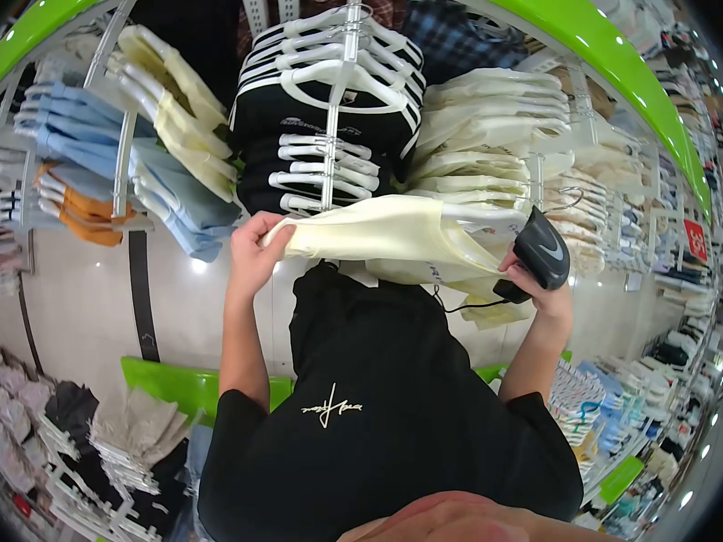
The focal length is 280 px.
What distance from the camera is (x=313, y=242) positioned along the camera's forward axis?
42.8cm

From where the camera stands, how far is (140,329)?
1.37m

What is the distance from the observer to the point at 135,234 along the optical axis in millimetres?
1285

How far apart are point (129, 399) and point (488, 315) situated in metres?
1.24

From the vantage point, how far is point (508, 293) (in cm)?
39.8

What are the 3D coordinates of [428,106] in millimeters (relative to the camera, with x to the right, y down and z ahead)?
(167, -400, 580)

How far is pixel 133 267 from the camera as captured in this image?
1.31m

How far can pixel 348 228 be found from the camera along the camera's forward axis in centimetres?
38.6

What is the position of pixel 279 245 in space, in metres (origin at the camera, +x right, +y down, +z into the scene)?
(-0.122, -0.038, 0.403)

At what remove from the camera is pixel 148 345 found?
4.519 feet

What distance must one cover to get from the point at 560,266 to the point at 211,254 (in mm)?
715

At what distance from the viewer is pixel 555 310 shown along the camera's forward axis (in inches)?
11.85

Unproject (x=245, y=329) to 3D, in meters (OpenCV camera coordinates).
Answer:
(-0.183, 0.093, 0.406)

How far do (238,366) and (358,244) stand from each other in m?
0.28

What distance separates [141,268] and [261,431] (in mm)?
1528

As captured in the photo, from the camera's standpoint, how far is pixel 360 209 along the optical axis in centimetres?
36.0
